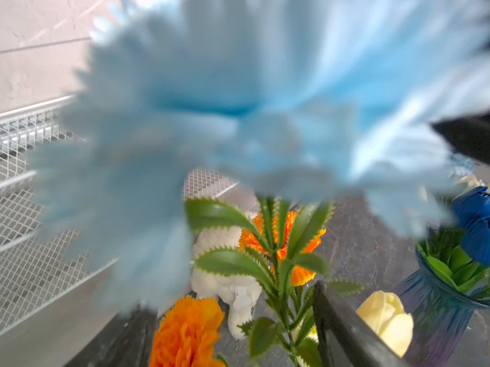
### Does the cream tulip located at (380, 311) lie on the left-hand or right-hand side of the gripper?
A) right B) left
A

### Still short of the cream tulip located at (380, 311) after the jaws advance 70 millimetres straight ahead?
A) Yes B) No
B

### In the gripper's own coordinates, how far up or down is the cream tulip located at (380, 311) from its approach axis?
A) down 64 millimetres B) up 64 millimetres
A

